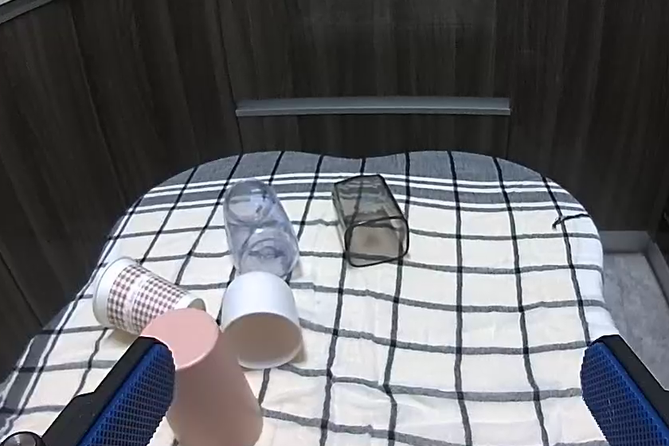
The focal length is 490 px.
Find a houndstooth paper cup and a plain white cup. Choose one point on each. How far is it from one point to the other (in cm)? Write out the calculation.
Houndstooth paper cup: at (129, 298), depth ≈ 39.2 cm
Plain white cup: at (257, 308), depth ≈ 37.0 cm
Offset in the image plane ≈ 12.7 cm
Depth offset = 39.2 - 37.0 = 2.2 cm
Distance = √(offset in the image plane² + depth offset²) = √(12.7² + 2.2²) = 12.9 cm
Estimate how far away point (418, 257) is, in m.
0.513
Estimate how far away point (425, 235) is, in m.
0.544
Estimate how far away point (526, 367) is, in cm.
38.5
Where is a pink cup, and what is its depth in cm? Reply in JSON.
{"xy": [213, 416], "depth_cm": 29.6}
